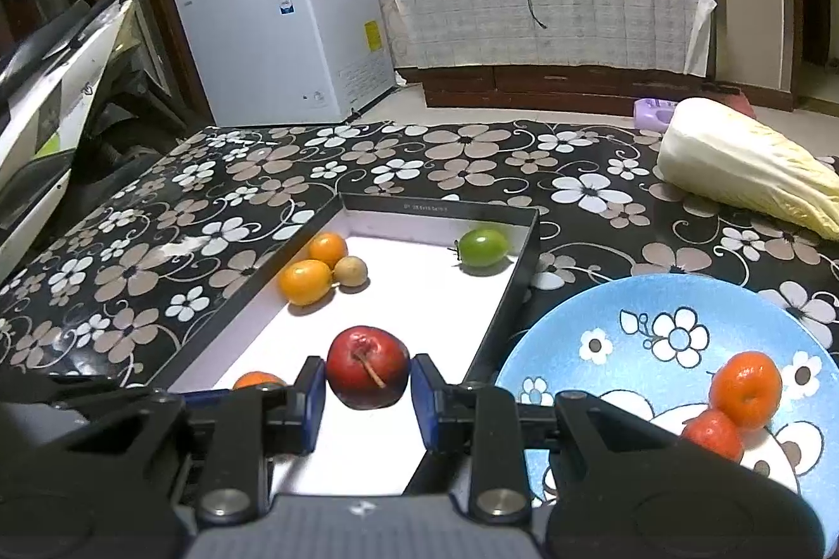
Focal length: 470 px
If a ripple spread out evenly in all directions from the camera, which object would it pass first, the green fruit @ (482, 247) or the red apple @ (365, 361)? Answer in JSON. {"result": "the red apple"}
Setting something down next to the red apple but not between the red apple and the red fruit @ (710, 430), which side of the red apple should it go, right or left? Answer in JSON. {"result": "left"}
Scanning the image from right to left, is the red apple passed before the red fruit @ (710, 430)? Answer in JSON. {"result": "no"}
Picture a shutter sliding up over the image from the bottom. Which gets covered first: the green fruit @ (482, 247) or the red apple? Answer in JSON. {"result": "the red apple"}
